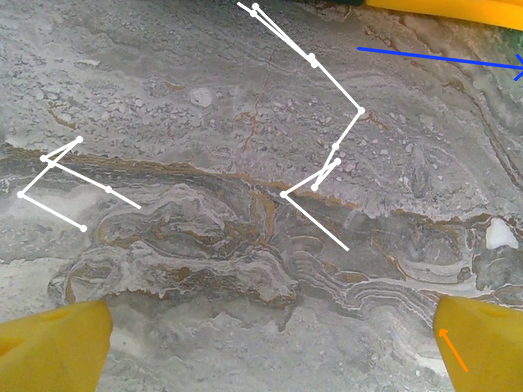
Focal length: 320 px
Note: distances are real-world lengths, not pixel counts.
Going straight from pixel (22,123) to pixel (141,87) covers two inches.
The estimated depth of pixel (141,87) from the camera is six inches.
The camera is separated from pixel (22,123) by six inches.
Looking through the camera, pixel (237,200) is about six inches away.
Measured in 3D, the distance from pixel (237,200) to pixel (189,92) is two inches.
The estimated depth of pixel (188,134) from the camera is six inches.
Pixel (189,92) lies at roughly six inches from the camera.
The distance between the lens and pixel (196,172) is six inches.
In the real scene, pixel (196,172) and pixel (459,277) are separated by six inches, point to point.
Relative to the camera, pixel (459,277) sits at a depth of seven inches.
